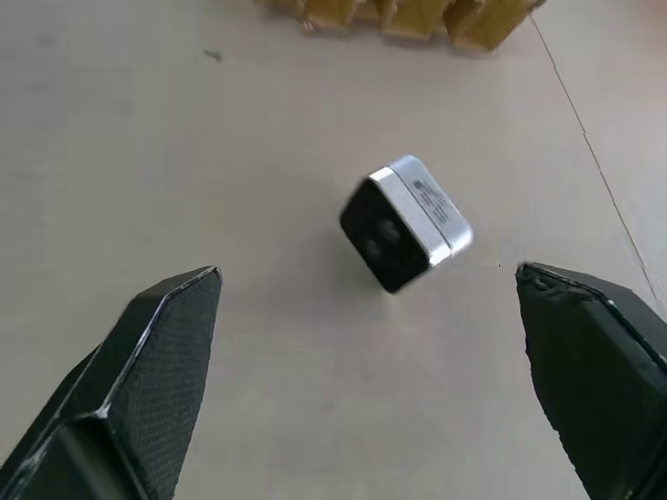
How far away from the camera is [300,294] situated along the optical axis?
0.533 ft

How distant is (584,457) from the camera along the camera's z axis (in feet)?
0.235

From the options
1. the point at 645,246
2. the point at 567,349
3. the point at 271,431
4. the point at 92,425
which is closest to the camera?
the point at 92,425

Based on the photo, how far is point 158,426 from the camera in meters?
0.066

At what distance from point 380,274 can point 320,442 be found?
0.223ft

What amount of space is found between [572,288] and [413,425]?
0.094 meters

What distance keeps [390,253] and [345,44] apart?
13.2 centimetres

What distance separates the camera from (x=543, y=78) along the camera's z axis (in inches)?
10.52

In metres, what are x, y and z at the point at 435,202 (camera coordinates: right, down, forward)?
(0.039, -0.016, 0.153)

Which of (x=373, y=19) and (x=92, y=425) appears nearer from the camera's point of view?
(x=92, y=425)

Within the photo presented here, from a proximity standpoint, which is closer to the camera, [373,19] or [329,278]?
[329,278]

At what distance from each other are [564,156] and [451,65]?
0.086 m

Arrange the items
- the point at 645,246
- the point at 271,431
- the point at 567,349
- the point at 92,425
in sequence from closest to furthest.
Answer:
1. the point at 92,425
2. the point at 567,349
3. the point at 271,431
4. the point at 645,246

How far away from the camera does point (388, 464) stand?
0.466 ft

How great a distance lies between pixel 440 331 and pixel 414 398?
30 millimetres

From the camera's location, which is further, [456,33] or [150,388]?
[456,33]

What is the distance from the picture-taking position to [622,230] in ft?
0.757

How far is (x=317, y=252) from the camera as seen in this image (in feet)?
0.568

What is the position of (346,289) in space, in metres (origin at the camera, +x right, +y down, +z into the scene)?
(0.007, 0.018, 0.171)

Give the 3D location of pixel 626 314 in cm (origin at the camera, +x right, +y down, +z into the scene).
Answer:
(4.8, 1.1, 6.7)

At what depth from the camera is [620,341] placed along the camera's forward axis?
0.208 ft

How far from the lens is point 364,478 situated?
13.8 cm

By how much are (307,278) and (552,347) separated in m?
0.101
